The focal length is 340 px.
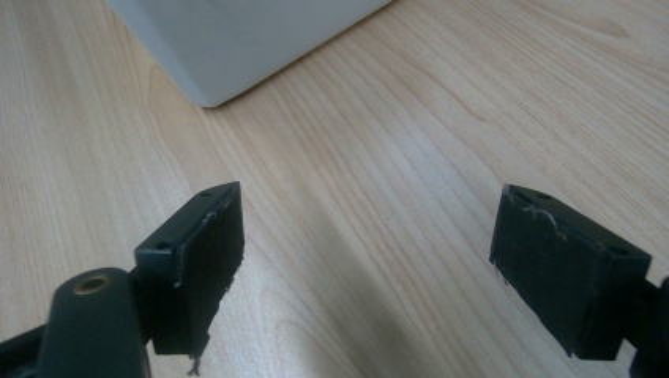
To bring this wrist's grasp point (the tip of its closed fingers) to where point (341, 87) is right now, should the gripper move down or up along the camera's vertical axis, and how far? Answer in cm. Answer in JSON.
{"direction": "up", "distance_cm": 6.2}

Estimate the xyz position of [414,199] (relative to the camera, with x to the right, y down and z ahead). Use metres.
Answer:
(0.036, 0.005, 0.155)

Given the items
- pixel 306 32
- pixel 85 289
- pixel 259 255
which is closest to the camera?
pixel 85 289

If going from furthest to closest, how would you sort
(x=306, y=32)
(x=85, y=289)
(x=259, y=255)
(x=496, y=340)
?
(x=306, y=32) > (x=259, y=255) > (x=496, y=340) > (x=85, y=289)

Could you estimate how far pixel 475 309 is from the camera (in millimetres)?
133

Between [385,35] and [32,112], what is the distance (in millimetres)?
218

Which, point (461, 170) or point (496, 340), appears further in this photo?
point (461, 170)

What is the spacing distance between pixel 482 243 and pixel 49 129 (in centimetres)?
24.2

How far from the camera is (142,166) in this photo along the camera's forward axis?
0.590 feet

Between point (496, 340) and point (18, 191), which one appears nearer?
point (496, 340)

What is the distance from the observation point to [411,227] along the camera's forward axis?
5.89 inches

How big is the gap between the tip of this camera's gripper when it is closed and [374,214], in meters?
0.04

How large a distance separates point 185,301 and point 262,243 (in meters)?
0.09

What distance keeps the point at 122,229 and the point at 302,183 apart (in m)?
0.09

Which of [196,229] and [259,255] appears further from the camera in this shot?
[259,255]

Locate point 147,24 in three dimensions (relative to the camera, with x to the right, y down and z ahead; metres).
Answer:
(-0.072, -0.064, 0.132)

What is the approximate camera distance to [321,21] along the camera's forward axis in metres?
0.18

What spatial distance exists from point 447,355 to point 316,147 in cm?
10.8

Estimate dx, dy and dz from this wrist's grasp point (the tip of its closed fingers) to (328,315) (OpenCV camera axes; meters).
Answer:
(-0.011, 0.045, 0.026)

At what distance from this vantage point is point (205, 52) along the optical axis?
0.15 metres

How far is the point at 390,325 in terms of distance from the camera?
134mm

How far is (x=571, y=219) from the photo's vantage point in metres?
0.07

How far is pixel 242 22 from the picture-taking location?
0.15 m

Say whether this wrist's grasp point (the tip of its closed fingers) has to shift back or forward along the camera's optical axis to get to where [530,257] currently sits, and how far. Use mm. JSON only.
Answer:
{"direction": "back", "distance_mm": 30}

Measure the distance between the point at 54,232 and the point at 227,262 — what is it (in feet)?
0.46

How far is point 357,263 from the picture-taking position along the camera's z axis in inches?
5.73

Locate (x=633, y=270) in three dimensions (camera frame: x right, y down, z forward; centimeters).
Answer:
(5.5, 1.5, 6.3)
